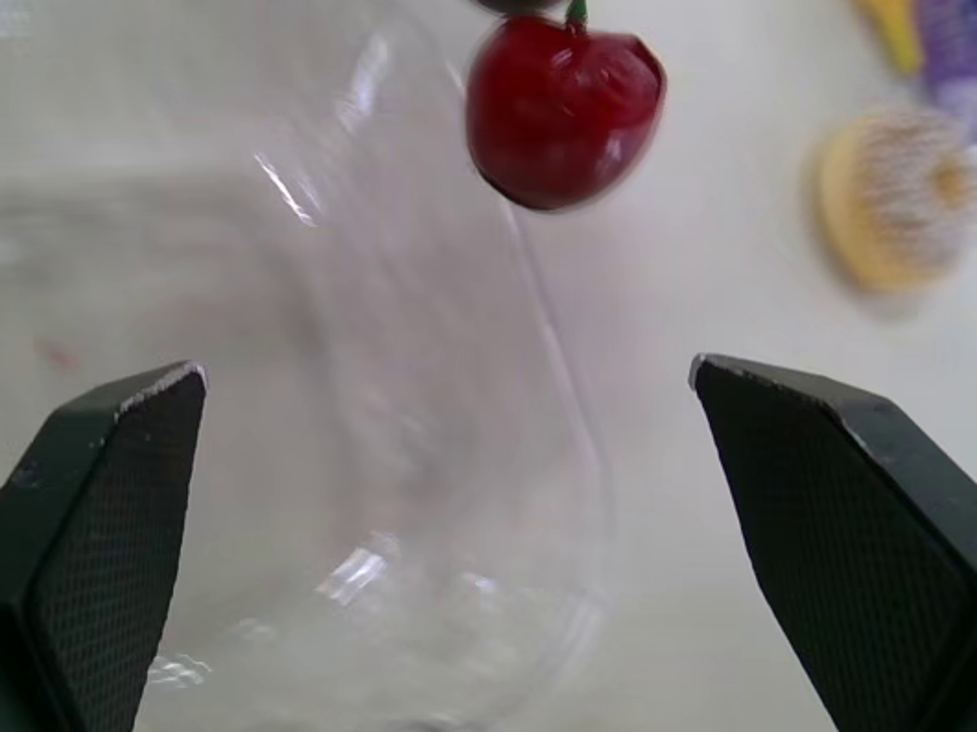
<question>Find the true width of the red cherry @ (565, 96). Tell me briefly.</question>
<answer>The estimated width of the red cherry @ (565, 96) is 28 mm.</answer>
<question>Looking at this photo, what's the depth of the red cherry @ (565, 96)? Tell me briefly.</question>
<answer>The red cherry @ (565, 96) is at a depth of 98 mm.</answer>
